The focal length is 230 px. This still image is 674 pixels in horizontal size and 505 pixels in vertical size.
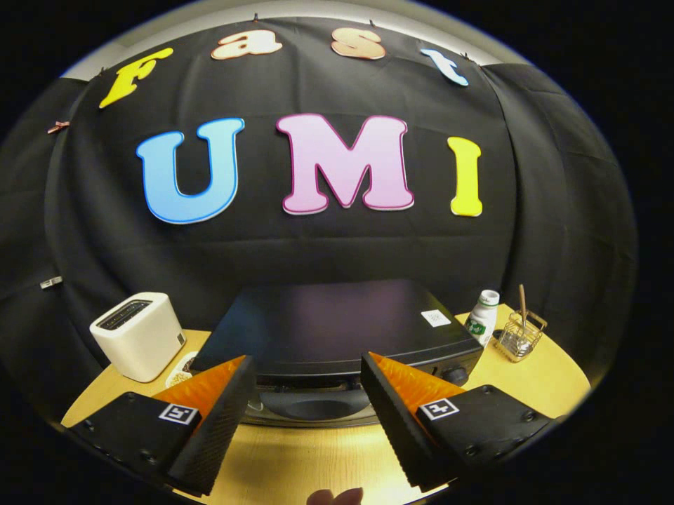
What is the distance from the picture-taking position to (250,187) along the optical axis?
0.52m

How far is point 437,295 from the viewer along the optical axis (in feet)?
2.35

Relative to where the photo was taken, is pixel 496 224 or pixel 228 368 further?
pixel 496 224

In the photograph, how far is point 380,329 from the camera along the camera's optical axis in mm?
261

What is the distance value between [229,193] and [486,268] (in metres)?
0.89

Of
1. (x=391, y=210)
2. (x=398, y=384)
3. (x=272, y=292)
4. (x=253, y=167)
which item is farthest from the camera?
(x=391, y=210)

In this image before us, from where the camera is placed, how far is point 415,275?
67.7 cm

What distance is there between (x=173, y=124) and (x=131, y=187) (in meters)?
0.24

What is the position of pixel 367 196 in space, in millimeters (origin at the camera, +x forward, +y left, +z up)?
(585, -83, 170)

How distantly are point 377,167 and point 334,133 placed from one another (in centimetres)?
15.2

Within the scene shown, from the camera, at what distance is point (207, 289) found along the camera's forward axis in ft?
1.85

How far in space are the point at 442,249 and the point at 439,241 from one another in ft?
0.11

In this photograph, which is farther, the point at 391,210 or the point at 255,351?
the point at 391,210

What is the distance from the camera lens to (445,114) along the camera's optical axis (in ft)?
1.84

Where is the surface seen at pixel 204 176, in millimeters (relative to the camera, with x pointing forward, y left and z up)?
(488, 329, 230)

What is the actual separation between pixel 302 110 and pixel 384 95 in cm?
25.4

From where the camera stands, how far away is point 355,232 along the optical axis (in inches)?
23.83

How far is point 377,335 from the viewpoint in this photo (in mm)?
248

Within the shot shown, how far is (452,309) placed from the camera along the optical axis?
29.55 inches

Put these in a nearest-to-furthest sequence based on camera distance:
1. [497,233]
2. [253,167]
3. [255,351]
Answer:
[255,351]
[253,167]
[497,233]

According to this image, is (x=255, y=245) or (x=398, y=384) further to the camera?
(x=255, y=245)

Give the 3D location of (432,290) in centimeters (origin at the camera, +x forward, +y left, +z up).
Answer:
(70.6, -31.7, -14.0)

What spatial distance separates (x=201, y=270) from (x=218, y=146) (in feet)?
1.26
